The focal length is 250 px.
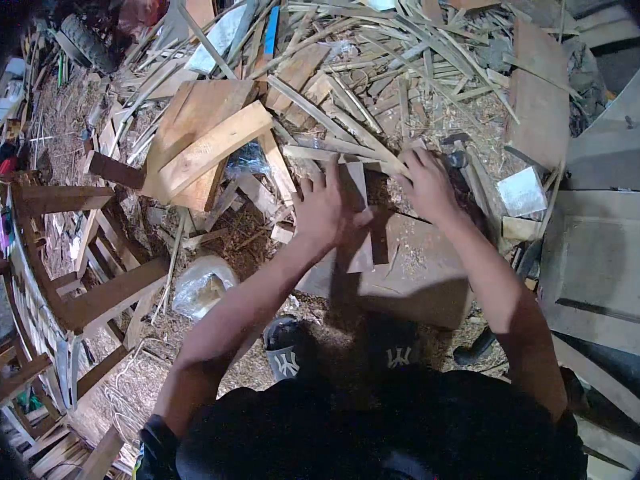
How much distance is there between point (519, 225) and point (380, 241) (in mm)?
356

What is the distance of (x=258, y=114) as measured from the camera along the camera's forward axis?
14.68 inches

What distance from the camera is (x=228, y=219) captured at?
483mm

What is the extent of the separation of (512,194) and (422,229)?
9.85 inches

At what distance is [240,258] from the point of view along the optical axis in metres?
0.50

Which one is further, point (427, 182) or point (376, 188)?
point (376, 188)

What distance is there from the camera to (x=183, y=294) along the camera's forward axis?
1.436 feet

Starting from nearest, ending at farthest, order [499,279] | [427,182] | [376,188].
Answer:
[499,279] → [427,182] → [376,188]

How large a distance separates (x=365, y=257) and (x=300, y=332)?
0.23 m

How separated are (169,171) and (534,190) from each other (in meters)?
0.70

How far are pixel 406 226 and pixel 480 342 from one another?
0.36m

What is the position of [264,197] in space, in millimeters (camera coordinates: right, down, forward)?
(-109, -84, 473)

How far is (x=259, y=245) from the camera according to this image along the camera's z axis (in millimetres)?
491

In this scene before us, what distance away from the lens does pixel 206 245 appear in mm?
489

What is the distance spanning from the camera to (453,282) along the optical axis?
0.45 metres

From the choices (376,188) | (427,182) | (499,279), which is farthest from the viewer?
(376,188)

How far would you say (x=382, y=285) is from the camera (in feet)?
1.52

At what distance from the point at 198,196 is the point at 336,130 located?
0.935 feet

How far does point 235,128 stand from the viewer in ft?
1.22

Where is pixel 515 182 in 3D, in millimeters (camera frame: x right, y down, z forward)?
(419, -129, 395)

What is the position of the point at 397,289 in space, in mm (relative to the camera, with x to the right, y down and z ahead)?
(154, 98, 465)

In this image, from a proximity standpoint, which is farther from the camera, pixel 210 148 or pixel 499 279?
pixel 210 148
